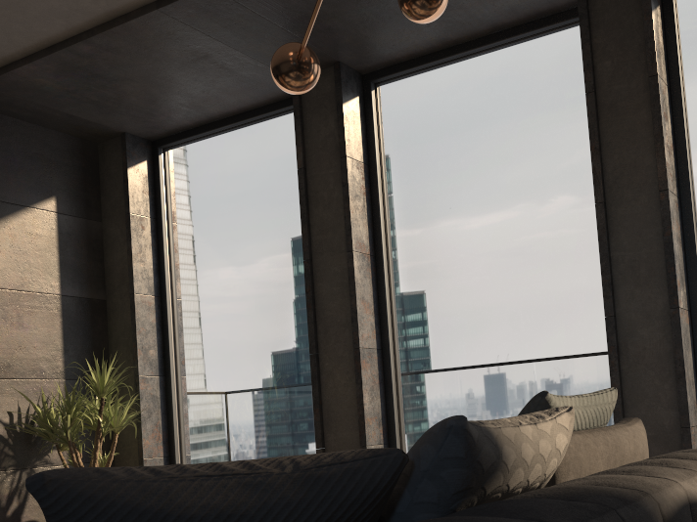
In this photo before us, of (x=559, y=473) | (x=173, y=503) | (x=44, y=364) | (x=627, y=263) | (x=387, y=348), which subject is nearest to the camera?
(x=173, y=503)

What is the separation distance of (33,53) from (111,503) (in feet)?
15.7

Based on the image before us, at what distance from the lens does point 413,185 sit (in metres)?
5.55

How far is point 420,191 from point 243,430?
2.11 m

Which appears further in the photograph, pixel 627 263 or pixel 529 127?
pixel 529 127

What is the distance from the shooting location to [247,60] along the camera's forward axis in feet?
18.1

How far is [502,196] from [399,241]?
2.43 feet

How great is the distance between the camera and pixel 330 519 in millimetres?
1207

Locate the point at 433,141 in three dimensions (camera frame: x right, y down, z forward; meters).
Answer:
(0.53, -0.74, 5.51)

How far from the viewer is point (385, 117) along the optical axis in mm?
5732

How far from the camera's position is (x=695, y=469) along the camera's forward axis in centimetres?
179

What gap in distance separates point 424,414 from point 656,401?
5.00 feet

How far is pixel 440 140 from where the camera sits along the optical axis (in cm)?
548

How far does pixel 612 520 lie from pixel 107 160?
6074 millimetres

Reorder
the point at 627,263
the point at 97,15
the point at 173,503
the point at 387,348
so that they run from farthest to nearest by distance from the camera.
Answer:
the point at 387,348 → the point at 97,15 → the point at 627,263 → the point at 173,503

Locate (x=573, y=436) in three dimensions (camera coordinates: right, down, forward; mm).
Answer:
(510, 397, 1910)

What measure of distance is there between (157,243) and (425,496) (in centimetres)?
567

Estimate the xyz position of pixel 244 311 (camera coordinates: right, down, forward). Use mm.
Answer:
(-739, 362, 6204)

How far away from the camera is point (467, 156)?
5.36 metres

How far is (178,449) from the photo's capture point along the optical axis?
6.40 m

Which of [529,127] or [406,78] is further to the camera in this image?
[406,78]

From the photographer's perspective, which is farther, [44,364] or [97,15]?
[44,364]

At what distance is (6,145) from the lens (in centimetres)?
616
